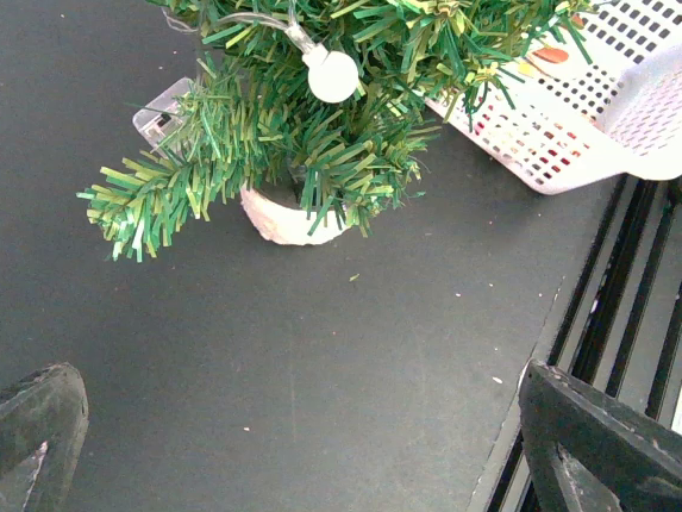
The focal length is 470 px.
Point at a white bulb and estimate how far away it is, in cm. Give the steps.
Position in the image: (333, 76)
Edges: (327, 51), (339, 102)
Size in the image = √((339 - 327)² + (102 - 51)²) = 52 px
Real size ≈ 1.6 cm
Distance from the camera = focal length × real size / size in the image = 470 × 1.6 / 52 = 14.5 cm
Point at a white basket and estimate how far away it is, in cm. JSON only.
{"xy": [588, 125], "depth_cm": 28.3}
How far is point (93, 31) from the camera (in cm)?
40.0
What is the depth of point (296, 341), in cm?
30.9
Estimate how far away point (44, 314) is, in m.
0.30
